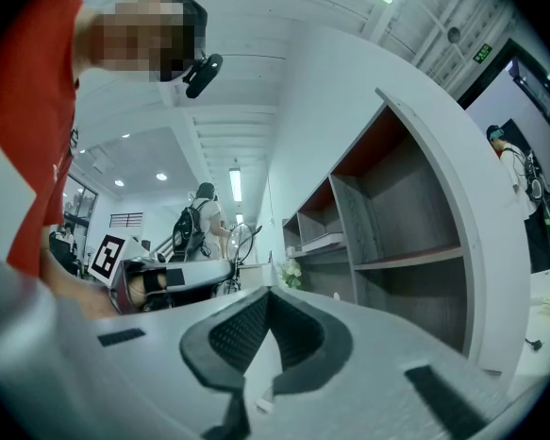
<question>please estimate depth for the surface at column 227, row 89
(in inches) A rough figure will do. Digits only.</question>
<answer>50</answer>
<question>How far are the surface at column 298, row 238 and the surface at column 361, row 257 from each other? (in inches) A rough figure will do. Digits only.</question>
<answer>25</answer>
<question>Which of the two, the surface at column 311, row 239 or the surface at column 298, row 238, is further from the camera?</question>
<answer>surface at column 298, row 238</answer>
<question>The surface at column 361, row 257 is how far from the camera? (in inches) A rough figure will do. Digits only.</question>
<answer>13</answer>
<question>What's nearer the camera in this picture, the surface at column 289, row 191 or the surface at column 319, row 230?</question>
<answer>surface at column 319, row 230</answer>
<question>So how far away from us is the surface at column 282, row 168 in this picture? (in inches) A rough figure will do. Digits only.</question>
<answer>58</answer>
